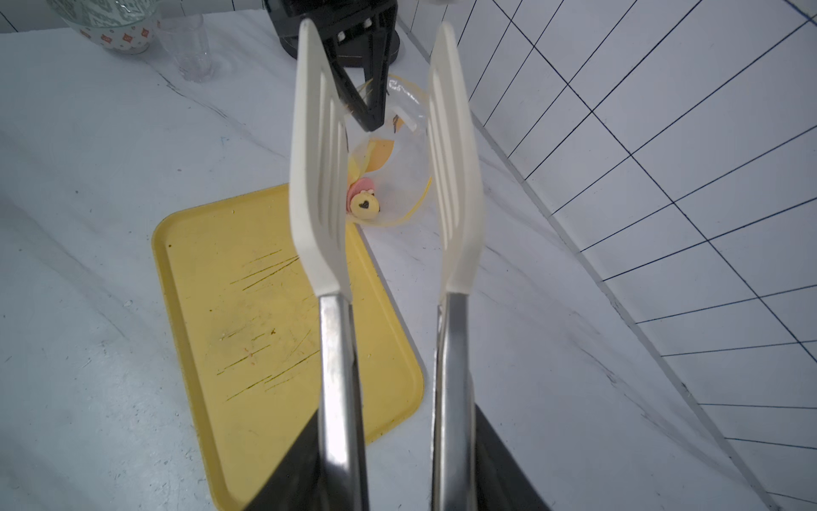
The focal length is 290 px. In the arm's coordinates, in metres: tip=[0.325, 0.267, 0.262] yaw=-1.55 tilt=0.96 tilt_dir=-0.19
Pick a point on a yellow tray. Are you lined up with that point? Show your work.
Yellow tray: pixel (239, 299)
Spot straight below the gripper: (399, 418)
Gap right in the picture ≈ -0.118 m
Gap up in the picture ≈ 0.105 m
Picture right, in the arm's axes = (cos(yaw), sin(yaw)) = (cos(-1.55), sin(-1.55)) = (0.021, -1.000)
Picture up, in the arm's axes = (-sin(yaw), cos(yaw)) = (1.000, 0.021)
Move = gap right × picture right + gap up × picture up = -0.118 × (0.021, -1.000) + 0.105 × (1.000, 0.021) = (0.103, 0.120) m
Target = tip + move = (0.325, 0.267) + (0.103, 0.120) = (0.428, 0.387) m
Distance to move = √(0.103² + 0.120²) = 0.158 m
Lined up (within 0.02 m)? 0.158 ≥ 0.02, so no
